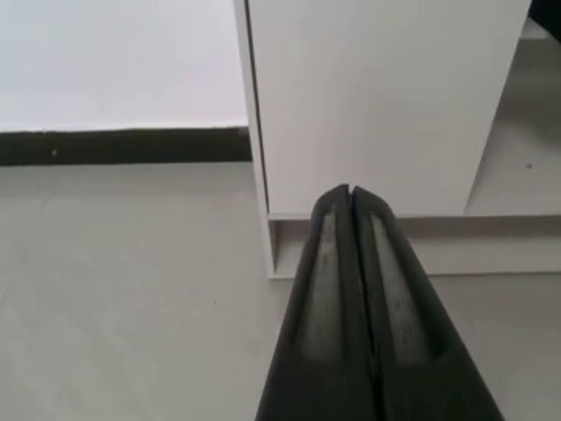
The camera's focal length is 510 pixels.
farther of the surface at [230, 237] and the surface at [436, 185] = The surface at [230, 237]
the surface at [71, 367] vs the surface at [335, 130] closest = The surface at [335, 130]
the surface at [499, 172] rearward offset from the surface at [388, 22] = 22.8 cm
